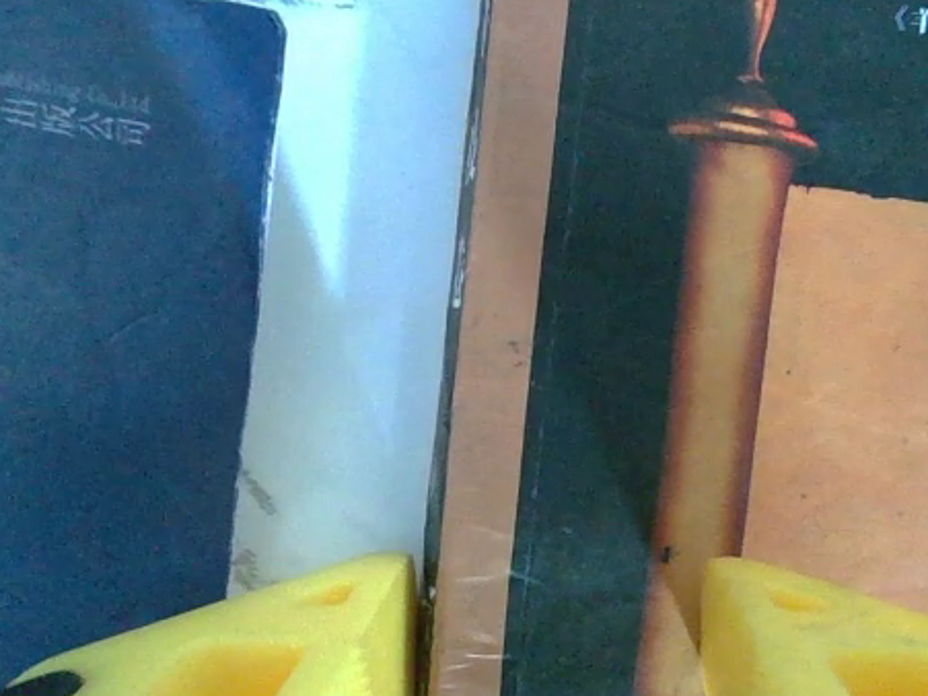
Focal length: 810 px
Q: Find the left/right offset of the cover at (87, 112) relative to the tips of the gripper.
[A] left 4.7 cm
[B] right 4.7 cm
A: [A] left 4.7 cm
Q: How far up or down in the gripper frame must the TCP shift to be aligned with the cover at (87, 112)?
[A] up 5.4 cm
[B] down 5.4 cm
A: [A] up 5.4 cm
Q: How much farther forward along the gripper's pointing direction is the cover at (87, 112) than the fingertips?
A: 1.1 cm
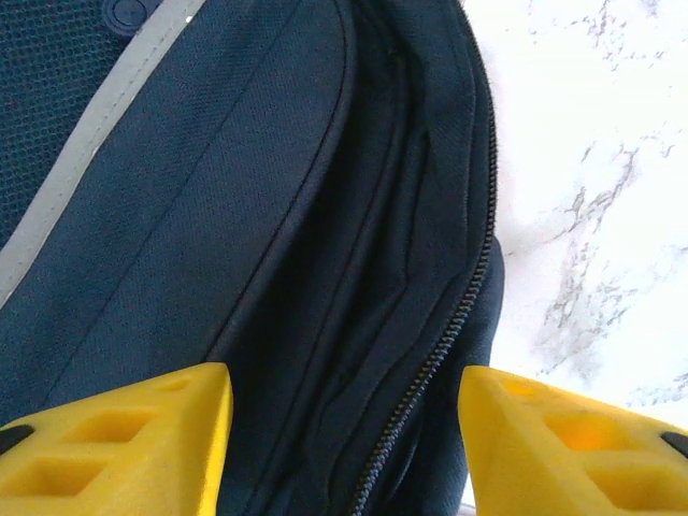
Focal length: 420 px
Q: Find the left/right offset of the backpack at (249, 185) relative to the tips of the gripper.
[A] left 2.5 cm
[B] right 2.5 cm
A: [A] left 2.5 cm
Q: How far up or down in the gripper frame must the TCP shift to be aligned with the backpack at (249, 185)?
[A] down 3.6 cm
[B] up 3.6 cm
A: [B] up 3.6 cm
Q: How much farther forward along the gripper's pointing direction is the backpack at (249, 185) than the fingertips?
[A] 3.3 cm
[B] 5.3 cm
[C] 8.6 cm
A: [A] 3.3 cm
